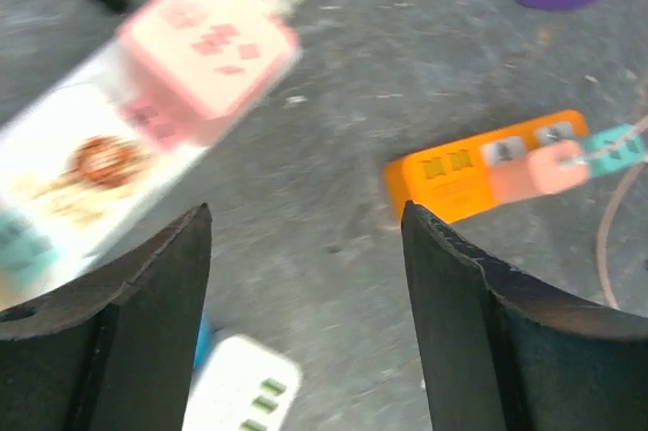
<question>With the photo rotated by two full turns, is the long white strip seen at (49,188) to the right or left of the pink cube seen at (206,39)?
[a] left
[b] right</question>
<answer>a</answer>
<question>Suppose the image is rotated so its right edge becomes the top edge. Would the pink cube seen at (206,39) be above or below the long white strip seen at (49,188)?
[a] above
[b] below</question>
<answer>a</answer>
